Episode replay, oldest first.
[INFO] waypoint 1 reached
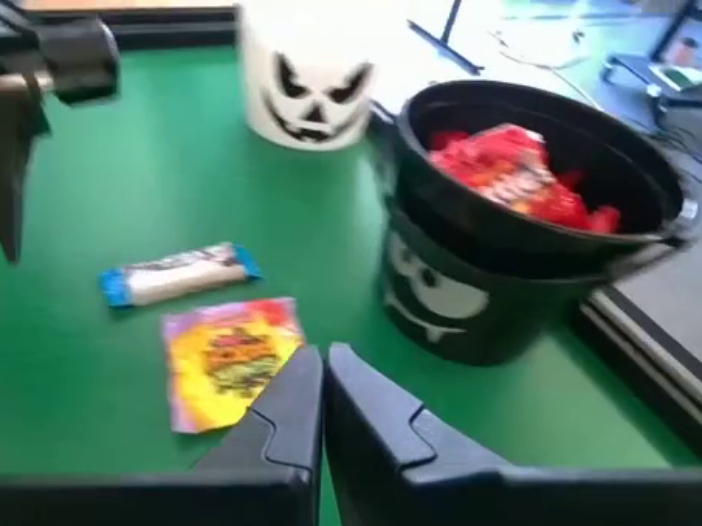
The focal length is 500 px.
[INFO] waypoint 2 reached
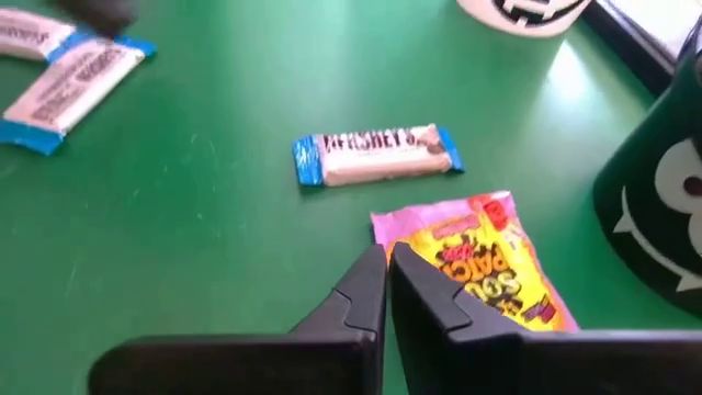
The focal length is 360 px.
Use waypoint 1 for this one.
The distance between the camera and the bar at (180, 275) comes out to 30.5 cm.
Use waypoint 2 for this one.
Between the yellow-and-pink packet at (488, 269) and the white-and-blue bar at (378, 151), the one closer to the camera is the yellow-and-pink packet.
